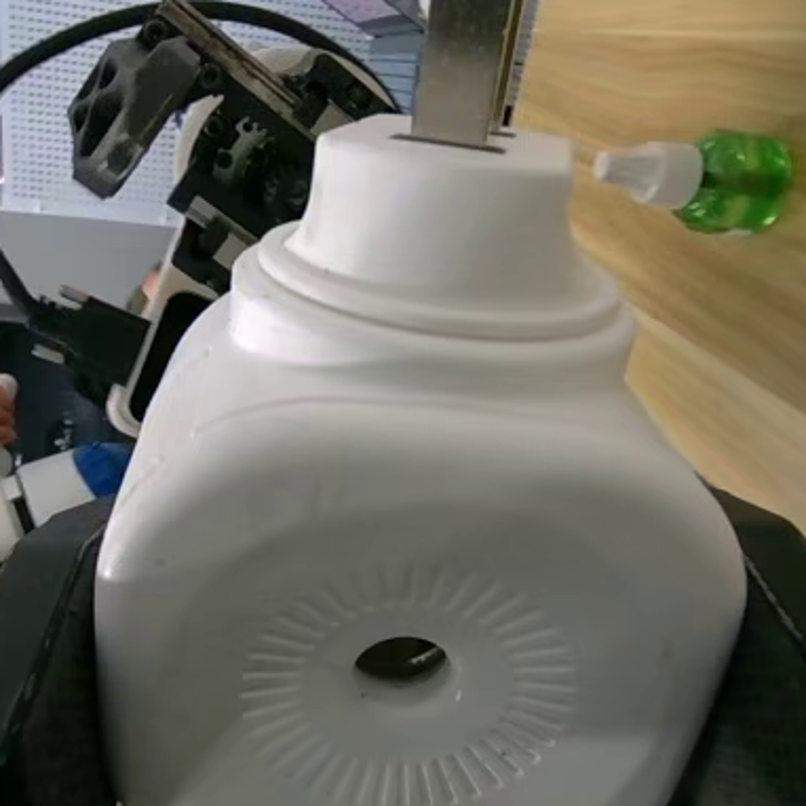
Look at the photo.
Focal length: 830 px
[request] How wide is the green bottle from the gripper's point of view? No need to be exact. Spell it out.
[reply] Four centimetres
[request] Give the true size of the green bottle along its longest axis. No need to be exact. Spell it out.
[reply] Seven centimetres
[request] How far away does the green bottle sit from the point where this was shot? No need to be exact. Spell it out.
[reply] Thirty-five centimetres
